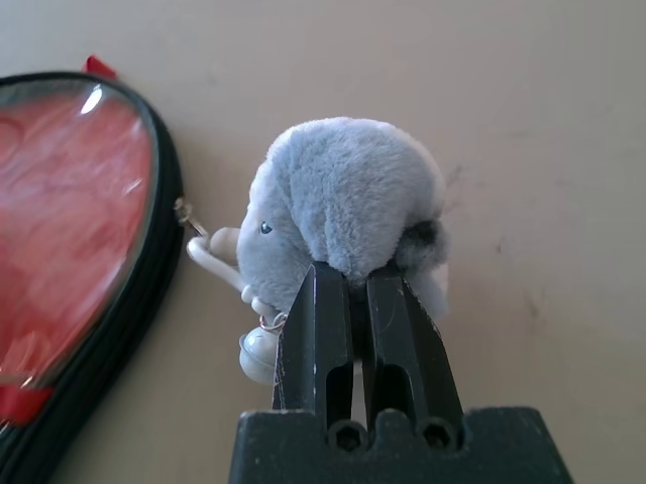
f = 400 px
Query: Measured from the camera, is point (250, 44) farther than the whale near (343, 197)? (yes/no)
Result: Yes.
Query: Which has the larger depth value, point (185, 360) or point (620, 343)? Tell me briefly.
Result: Depth comparison of point (185, 360) and point (620, 343): the farther is point (185, 360).
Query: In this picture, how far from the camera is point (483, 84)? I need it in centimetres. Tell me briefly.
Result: From the lens, point (483, 84) is about 20.3 centimetres away.
